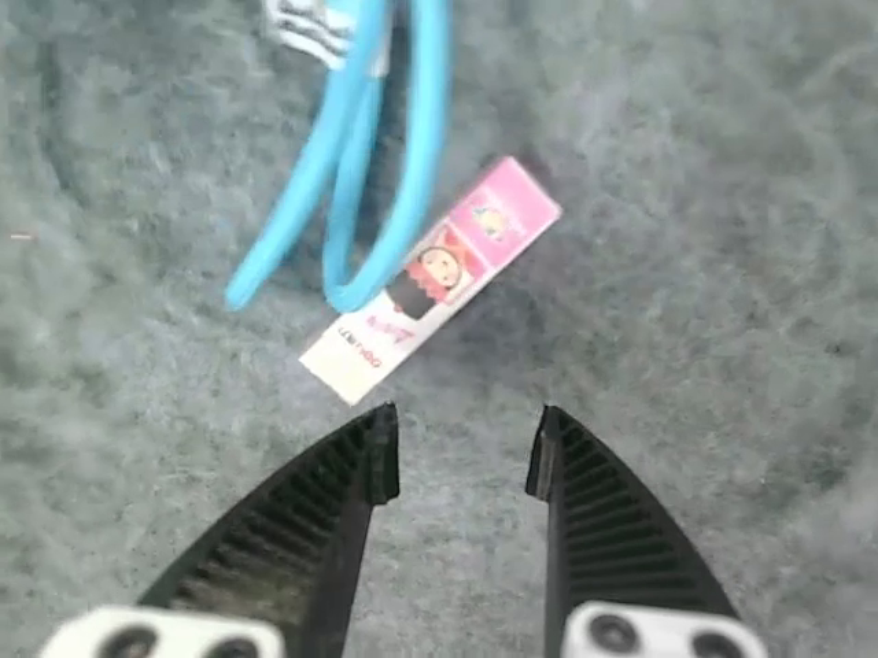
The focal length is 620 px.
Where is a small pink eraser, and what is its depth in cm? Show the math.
Location: (508, 211)
Edge pixels: (326, 385), (535, 183)
Apparent size = √((535 - 326)² + (385 - 183)²) = 291 px
Physical size ≈ 6.0 cm
Depth = focal length · physical size / apparent size = 620 · 6.0 / 291 = 12.8 cm
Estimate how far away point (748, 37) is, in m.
0.128
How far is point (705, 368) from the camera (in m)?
0.145
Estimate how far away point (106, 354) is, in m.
0.140
